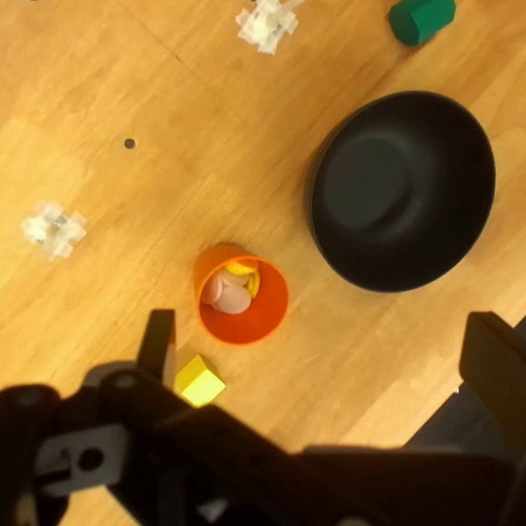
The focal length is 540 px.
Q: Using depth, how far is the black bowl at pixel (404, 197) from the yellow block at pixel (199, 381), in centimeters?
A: 26.5
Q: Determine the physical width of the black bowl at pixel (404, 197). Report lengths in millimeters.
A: 170
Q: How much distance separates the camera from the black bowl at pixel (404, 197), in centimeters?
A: 51.9
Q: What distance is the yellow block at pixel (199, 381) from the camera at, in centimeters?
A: 51.0
